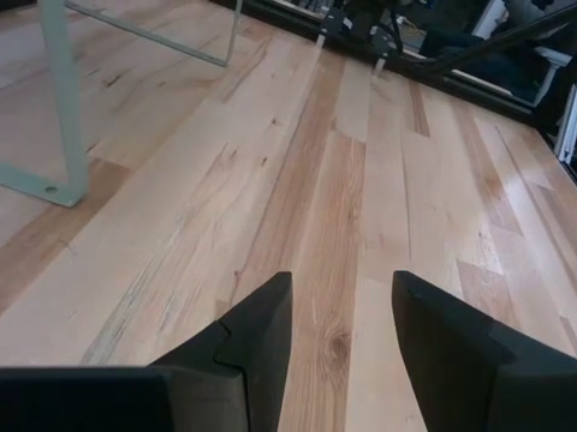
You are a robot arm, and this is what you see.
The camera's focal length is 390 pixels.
camera-to-spot at (15, 348) distance (centimeters) ... 18.3
the spot at (15, 348) to the spot at (155, 142) dist (centimeters) ... 18.9
further back: the spot at (469, 343) or the spot at (27, 120) ... spot at (27, 120)
the spot at (332, 239) to the spot at (27, 120) straight line (centimeters) ... 24.7
